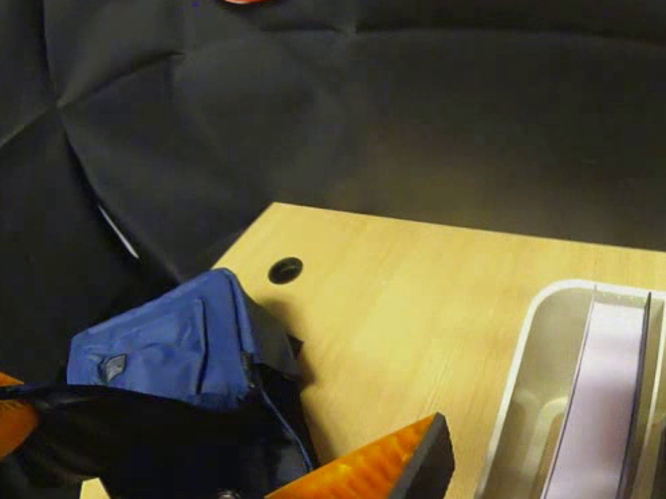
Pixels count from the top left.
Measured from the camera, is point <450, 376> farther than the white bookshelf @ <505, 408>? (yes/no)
Yes
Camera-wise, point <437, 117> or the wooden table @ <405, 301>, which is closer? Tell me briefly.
Should be point <437, 117>.
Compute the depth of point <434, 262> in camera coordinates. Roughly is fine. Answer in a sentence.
I'd say 53 cm.
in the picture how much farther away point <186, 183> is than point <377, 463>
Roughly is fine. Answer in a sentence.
Point <186, 183> is 53 cm farther back.
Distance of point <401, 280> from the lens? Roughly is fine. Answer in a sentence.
It's roughly 53 cm from the lens.
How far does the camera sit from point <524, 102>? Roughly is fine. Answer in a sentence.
The depth is 33 cm.
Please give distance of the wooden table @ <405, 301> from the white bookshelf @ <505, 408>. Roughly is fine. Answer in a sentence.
The distance is about 30 cm.
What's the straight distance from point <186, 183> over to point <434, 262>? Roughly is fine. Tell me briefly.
Just about 41 cm.
